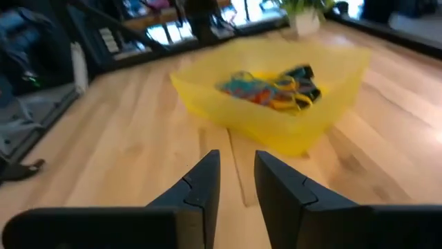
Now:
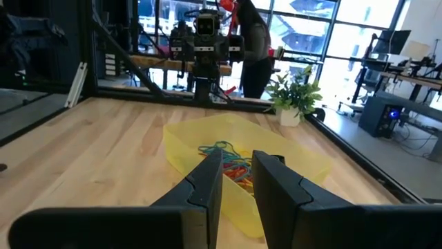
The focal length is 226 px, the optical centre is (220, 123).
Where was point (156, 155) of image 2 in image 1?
[175, 108]
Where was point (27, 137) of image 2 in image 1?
[54, 130]
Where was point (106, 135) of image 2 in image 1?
[123, 106]
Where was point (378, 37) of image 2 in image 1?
out of view
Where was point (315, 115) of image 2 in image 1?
[336, 10]
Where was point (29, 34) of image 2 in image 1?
[13, 33]
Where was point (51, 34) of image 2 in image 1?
[32, 23]
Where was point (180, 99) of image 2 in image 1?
[184, 46]
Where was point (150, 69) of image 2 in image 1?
[148, 29]
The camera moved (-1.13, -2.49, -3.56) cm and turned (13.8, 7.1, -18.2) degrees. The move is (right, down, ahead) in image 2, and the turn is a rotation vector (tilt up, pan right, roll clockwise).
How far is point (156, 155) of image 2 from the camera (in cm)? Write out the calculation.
Same point in image 1: (175, 108)
Lens distortion: small
With the camera's turn undone = (175, 108) rotated by (-13.8, -7.1, 18.2) degrees = (144, 144)
Shift in x = 144 − 156 = -12 px
Pixels from centre = 144 − 220 = -76 px
Depth = (focal length × move right − pixels from centre × move ahead) ÷ shift = (226 × (-1.13) − (-76) × (-3.56)) ÷ (-12) = (-255.38 − 270.56) ÷ (-12) = -525.94 ÷ (-12) = 43.8 cm
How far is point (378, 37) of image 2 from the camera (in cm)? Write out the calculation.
Same point in image 1: out of view, so can't triangulate
Estimated depth ≈ 358.7 cm
